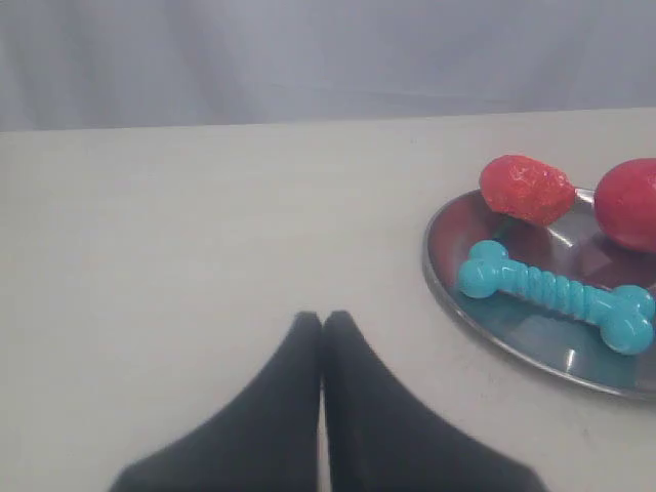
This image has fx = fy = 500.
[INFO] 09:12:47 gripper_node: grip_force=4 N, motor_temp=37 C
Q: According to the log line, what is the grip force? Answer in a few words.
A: 4 N
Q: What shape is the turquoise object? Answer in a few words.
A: Bone-shaped, with a ridged middle
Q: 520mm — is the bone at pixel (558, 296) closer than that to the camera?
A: yes
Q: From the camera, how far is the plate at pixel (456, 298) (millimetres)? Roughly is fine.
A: 366
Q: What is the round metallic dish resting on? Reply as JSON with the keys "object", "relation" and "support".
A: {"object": "round metallic dish", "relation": "on", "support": "pale tabletop"}
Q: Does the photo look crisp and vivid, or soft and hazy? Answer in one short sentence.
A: The photo looks soft and slightly hazy.
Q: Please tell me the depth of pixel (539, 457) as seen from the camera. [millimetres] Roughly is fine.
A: 273
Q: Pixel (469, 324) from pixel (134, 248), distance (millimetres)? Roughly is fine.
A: 279
